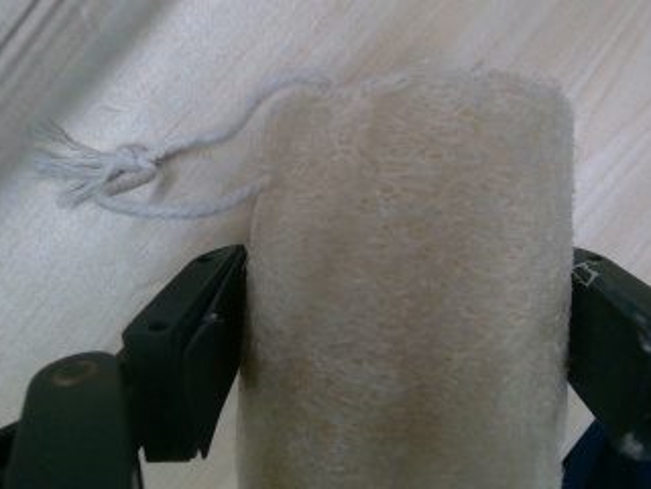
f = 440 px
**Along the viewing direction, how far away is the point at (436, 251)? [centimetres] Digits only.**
6.8

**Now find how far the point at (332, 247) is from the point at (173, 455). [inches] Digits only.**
1.6

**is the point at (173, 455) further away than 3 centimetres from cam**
yes

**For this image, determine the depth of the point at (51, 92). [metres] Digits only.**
0.101

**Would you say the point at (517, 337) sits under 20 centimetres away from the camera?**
yes

